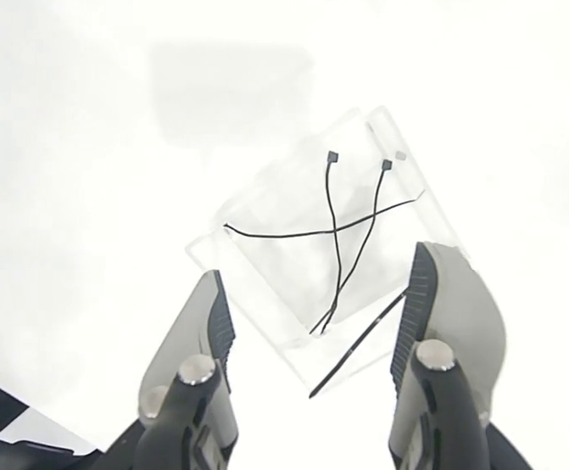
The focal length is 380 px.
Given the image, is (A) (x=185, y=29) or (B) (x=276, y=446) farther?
(B) (x=276, y=446)

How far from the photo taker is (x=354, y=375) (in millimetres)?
217

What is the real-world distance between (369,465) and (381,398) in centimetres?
5.9

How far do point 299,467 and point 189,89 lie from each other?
0.237 meters

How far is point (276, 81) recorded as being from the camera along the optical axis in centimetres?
17.0

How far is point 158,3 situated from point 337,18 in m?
0.072

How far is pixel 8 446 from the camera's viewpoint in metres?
0.652

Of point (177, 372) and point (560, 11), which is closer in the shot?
point (177, 372)

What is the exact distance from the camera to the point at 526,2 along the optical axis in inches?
6.06

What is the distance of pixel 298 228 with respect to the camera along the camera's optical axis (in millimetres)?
190

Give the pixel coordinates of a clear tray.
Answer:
(266, 207)

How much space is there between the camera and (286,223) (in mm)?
190

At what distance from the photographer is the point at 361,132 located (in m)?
0.174

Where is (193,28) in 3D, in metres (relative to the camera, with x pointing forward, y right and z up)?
(0.166, -0.036, 0.083)

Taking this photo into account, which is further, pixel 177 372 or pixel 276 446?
pixel 276 446

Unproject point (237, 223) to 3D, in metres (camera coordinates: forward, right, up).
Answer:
(0.192, -0.022, 0.004)

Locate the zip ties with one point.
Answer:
[335, 234]

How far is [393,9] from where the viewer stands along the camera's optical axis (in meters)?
0.159

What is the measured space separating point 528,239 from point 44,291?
25.6cm
